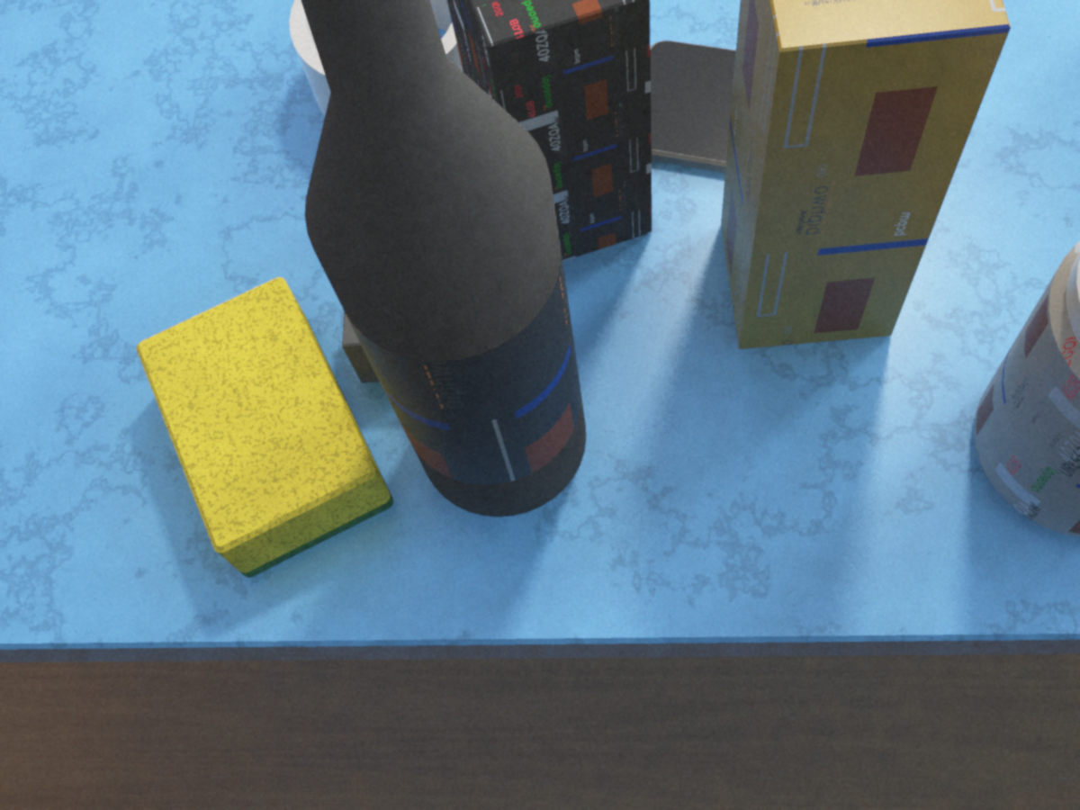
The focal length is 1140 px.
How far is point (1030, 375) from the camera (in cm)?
41.6
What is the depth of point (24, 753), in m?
1.19
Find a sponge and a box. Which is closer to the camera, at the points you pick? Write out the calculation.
Sponge: at (262, 428), depth ~ 48.4 cm
Box: at (844, 156), depth ~ 39.4 cm
Compare the depths: 39.4 < 48.4
Answer: box
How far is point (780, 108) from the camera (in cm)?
36.9
